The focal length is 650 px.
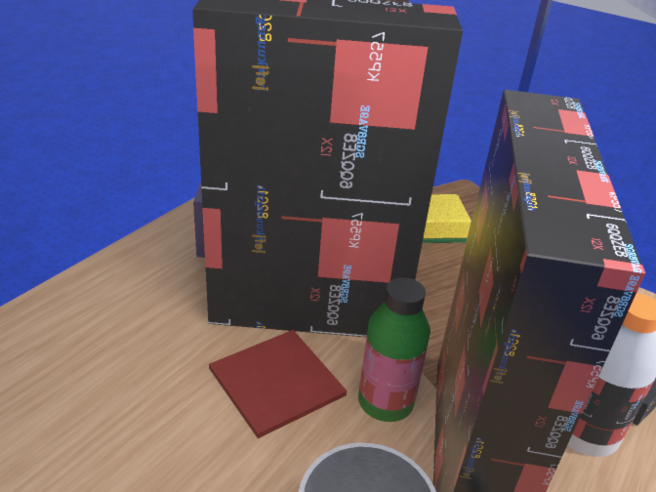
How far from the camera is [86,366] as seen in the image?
0.58 metres

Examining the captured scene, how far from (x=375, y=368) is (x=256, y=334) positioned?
149 millimetres

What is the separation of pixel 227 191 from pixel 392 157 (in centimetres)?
14.0

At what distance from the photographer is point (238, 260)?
23.19 inches

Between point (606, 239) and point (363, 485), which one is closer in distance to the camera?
point (606, 239)

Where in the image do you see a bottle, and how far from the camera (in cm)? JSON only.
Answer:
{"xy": [394, 352], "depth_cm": 51.0}

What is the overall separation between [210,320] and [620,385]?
1.192 feet

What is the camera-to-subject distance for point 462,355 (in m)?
0.46

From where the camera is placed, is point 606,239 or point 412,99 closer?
point 606,239

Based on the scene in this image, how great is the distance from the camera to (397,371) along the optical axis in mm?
521

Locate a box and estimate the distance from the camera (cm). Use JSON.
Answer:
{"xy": [531, 301], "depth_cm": 31.1}

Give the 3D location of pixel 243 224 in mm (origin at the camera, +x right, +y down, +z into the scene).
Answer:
(-73, -19, 566)

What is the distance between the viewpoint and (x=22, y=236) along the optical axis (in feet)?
6.74

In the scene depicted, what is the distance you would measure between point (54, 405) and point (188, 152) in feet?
6.92

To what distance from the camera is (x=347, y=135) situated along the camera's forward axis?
0.51m

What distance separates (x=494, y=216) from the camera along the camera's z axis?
16.13 inches

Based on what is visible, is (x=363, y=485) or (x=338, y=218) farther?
(x=338, y=218)

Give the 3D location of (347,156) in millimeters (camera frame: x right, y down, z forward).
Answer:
(15, -71, 523)

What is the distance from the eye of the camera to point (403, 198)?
1.784 feet
